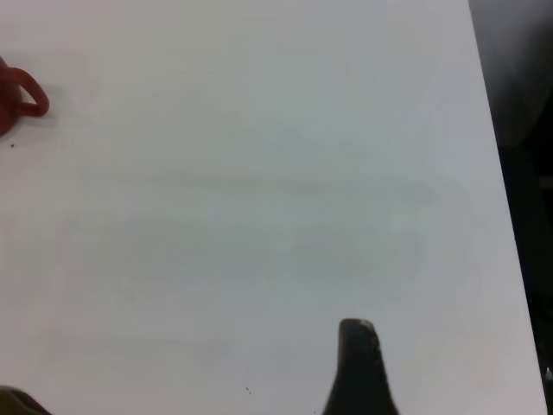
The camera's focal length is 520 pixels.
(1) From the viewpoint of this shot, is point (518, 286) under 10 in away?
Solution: no
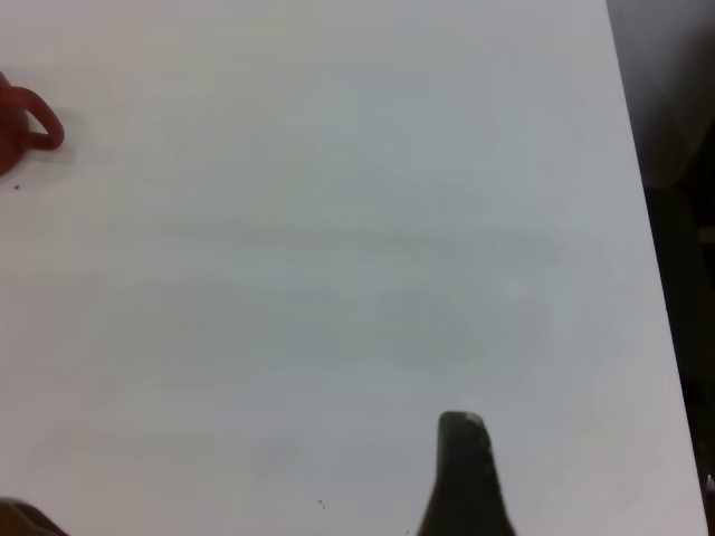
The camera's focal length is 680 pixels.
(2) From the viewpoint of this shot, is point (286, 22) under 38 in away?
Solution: yes
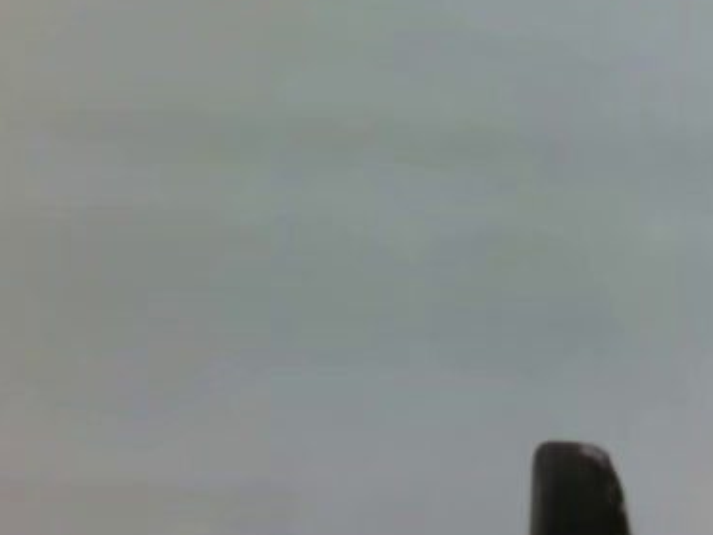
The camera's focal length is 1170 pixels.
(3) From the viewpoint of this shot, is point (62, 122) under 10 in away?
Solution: no
